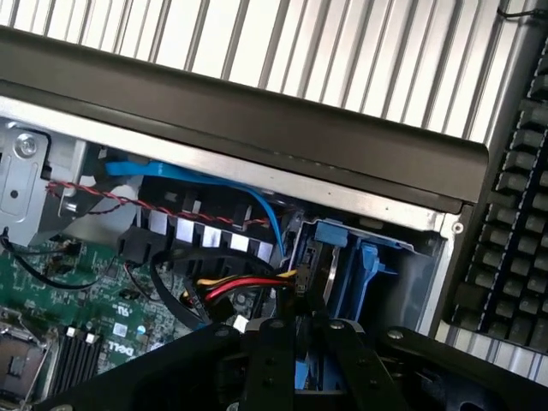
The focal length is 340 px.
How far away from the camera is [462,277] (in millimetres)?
303

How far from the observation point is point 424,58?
1.065 feet

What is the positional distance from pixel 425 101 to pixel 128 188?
11.04 inches

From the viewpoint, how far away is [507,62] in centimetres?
31.6

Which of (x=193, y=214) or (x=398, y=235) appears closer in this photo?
(x=398, y=235)

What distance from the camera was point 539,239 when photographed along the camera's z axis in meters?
0.283

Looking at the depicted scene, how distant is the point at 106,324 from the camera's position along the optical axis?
336mm

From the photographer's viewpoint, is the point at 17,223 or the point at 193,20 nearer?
the point at 17,223

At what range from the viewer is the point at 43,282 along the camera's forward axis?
0.321 metres

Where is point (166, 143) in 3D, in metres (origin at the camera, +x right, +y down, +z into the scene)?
(-0.054, -0.033, 0.168)

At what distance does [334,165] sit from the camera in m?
0.159

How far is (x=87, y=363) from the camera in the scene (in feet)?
1.098

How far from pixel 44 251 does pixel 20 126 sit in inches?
4.58

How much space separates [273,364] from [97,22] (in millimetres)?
403

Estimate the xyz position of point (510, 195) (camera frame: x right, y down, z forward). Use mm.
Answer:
(206, -12, 290)

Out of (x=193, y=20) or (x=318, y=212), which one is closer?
(x=318, y=212)

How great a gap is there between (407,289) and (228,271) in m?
0.122
